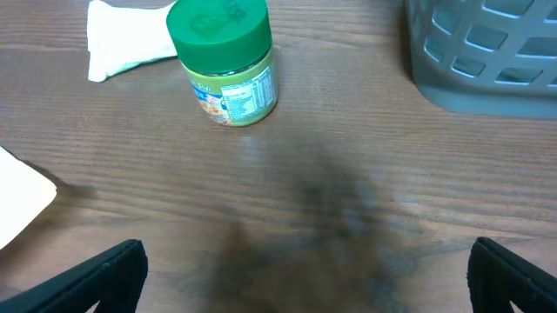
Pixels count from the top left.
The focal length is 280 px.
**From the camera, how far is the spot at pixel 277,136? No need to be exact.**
230 mm

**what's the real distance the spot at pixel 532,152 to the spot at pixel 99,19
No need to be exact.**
392 mm

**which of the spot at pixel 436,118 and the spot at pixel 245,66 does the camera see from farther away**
the spot at pixel 436,118

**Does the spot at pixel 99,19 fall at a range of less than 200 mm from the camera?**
no

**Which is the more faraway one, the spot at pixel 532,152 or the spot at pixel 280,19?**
the spot at pixel 280,19

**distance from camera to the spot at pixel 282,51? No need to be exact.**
281 mm

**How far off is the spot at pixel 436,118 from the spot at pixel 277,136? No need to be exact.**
130 mm

